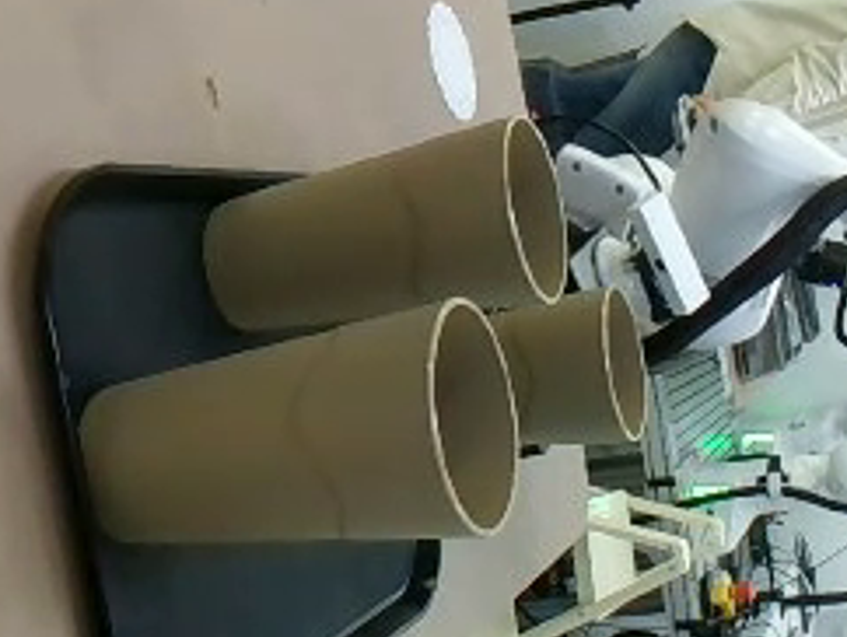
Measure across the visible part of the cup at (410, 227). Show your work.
Real size: about 16.2 cm
Edge pixels: (204, 257), (557, 207)
Size in the image = sqrt((557 - 204)^2 + (257 - 207)^2) = 357 px
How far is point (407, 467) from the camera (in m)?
0.414
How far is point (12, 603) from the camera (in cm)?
43.2
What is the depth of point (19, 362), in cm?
44.9
